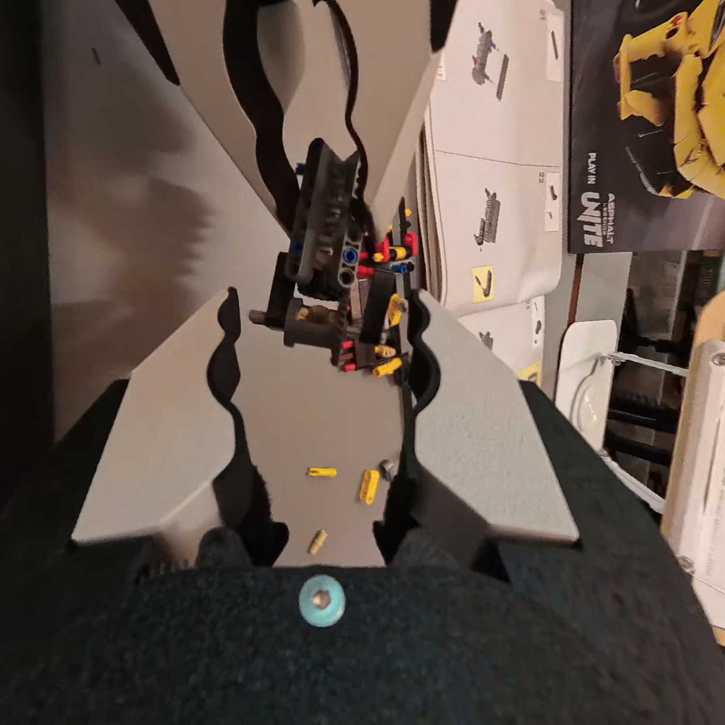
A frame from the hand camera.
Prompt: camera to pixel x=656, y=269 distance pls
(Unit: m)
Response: Pixel x=656, y=269 sits about 2.829 metres away.

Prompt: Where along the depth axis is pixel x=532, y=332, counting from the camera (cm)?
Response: Close to 41.6 centimetres.

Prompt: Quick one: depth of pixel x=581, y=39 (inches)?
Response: Depth: 14.4 inches.

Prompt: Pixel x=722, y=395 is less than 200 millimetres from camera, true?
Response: No

